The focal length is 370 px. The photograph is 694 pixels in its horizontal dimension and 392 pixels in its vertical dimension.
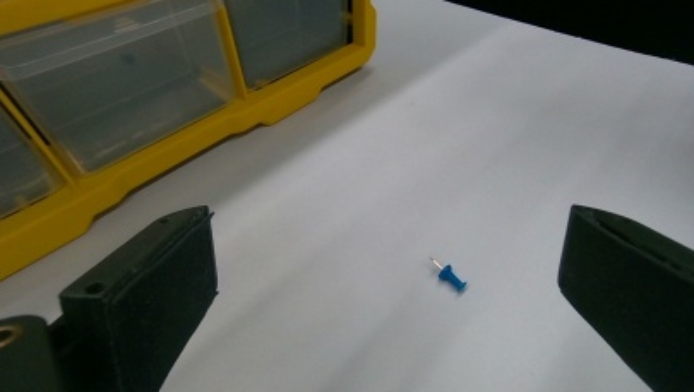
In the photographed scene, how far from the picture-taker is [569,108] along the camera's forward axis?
29.1 cm

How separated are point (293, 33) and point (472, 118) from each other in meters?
0.15

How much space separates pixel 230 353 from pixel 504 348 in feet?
0.41

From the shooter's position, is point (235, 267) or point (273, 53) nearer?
point (235, 267)

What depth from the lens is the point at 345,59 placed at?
12.22 inches

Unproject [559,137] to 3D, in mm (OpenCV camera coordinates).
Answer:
(153, -42, 267)

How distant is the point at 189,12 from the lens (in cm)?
20.3

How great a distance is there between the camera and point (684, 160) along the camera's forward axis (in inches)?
9.70

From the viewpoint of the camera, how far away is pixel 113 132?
0.706 ft

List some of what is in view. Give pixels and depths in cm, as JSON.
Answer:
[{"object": "pin", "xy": [451, 278], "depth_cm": 18.8}, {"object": "organizer", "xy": [155, 122], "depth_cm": 23.1}]

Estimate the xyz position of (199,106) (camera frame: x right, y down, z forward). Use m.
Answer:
(-0.099, -0.060, 0.249)

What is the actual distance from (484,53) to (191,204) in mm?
299

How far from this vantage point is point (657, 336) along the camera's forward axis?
2.67 inches

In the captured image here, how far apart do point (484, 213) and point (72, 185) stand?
23.7 cm

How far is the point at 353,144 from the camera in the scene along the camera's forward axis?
0.27 metres

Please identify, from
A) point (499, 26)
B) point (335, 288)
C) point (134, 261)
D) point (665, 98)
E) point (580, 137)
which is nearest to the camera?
point (134, 261)

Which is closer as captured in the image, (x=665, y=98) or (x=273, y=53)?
(x=273, y=53)

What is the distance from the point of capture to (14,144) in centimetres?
18.1
